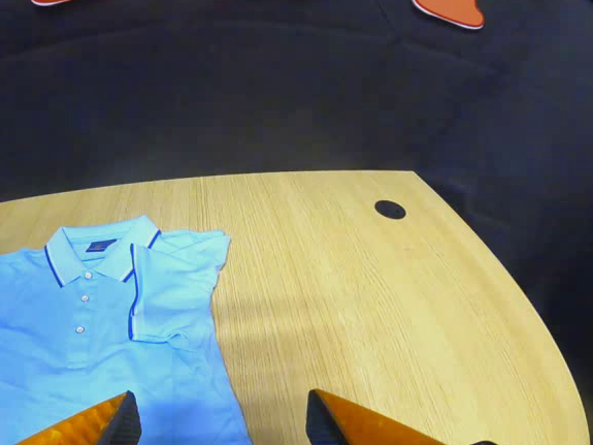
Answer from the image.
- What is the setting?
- A light wood-grain tabletop in front of a dark backdrop.
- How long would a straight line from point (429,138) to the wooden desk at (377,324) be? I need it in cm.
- approx. 42.6 cm
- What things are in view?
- A shirt, a table and gripper fingers
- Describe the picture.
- A light blue collared shirt lies partly folded on a wooden table, with orange and black gripper fingers at the bottom edge.
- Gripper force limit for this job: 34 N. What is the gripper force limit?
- 34 N
